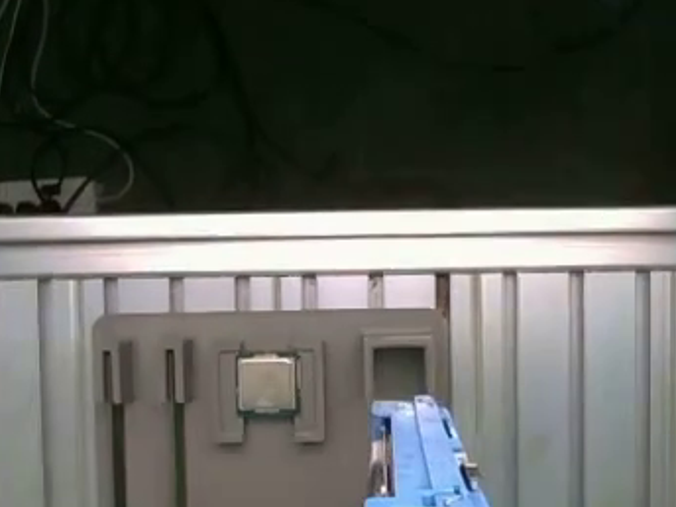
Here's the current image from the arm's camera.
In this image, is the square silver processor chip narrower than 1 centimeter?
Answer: no
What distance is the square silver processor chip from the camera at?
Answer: 44.5 centimeters
